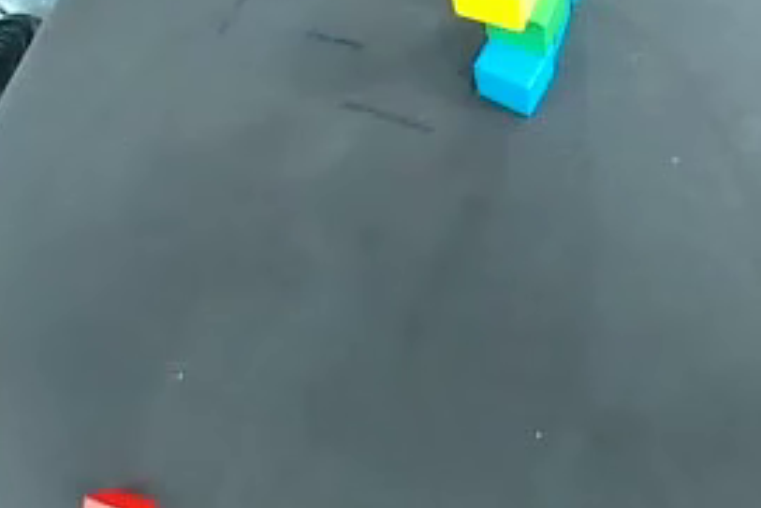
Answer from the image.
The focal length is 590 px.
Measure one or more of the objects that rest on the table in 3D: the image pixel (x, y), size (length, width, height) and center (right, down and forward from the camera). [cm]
blue block: [515, 79]; [3.5, 3.3, 3.1]; [6.8, -8.9, 28.1] cm

